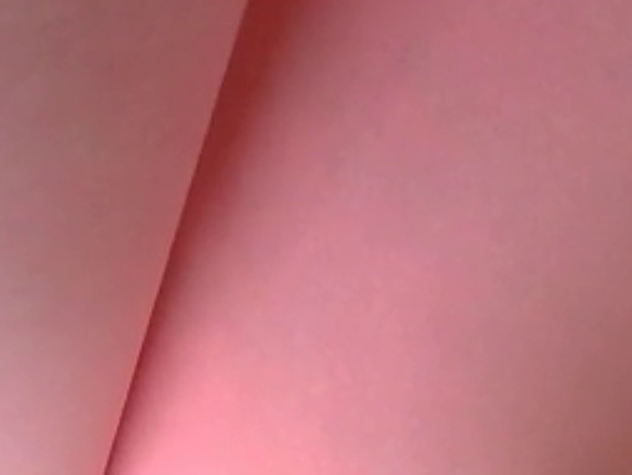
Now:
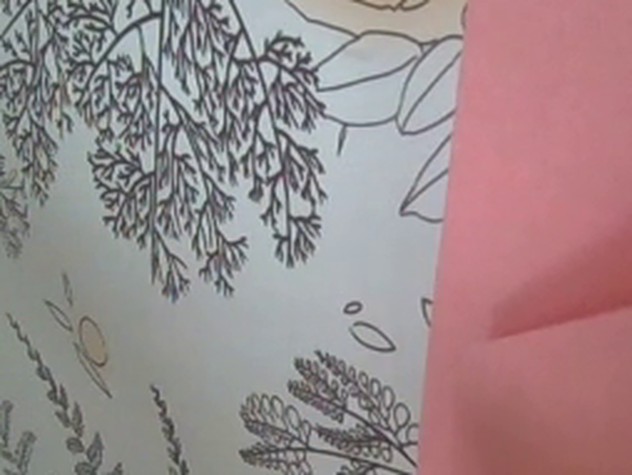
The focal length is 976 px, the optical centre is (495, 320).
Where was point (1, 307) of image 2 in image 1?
out of view
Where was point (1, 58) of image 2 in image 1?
out of view
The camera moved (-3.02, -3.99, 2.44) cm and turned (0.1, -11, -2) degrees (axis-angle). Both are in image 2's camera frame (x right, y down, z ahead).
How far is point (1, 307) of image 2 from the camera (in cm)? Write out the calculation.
In image 1: out of view, so can't triangulate
Depth ≈ 15.7 cm
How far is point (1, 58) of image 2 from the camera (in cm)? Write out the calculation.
In image 1: out of view, so can't triangulate
Depth ≈ 13.2 cm
